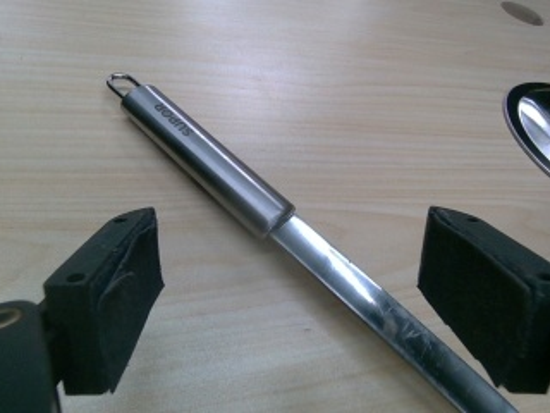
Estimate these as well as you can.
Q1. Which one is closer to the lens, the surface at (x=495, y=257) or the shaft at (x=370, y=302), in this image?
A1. the surface at (x=495, y=257)

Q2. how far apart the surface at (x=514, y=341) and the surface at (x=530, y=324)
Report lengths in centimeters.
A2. 0.5 centimeters

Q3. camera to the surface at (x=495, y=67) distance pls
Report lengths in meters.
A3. 0.324 meters

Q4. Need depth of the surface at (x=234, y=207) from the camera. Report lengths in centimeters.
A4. 16.0 centimeters

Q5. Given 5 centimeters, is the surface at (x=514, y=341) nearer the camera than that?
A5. no

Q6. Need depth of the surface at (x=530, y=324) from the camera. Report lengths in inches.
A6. 2.7 inches

